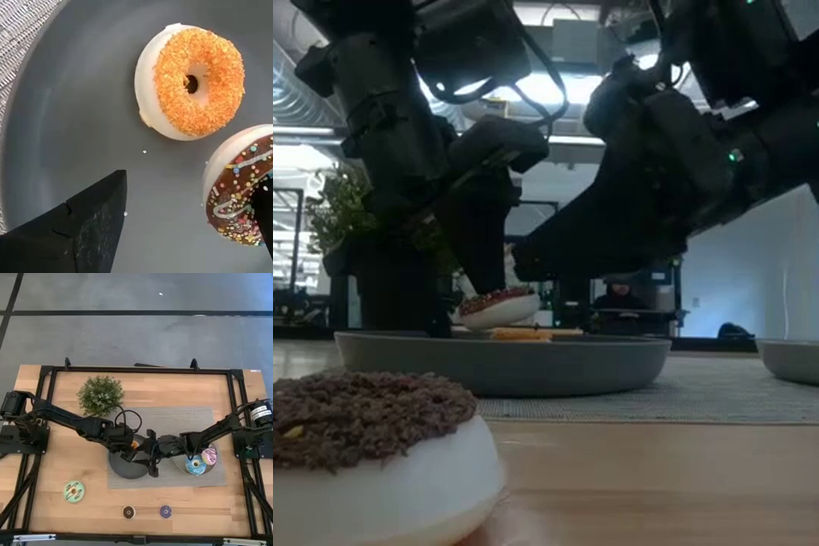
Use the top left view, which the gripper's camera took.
the dark grey plate at (53, 114) z-depth ... 12.0 cm.
estimated depth of the spot at pixel (265, 180) ... 9.0 cm.
the orange mini donut at (191, 81) → the dark grey plate at (53, 114) length ... 6.4 cm.
the orange mini donut at (191, 81) depth value ... 12.6 cm.
